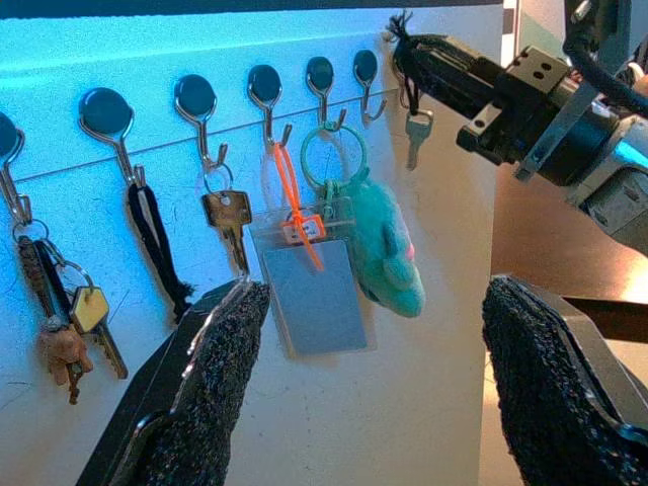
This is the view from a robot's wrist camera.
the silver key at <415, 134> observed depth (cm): 30.8
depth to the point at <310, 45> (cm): 23.8
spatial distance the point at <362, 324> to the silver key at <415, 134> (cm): 14.5
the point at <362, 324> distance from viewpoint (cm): 27.2
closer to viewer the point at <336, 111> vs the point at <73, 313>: point at <73, 313>
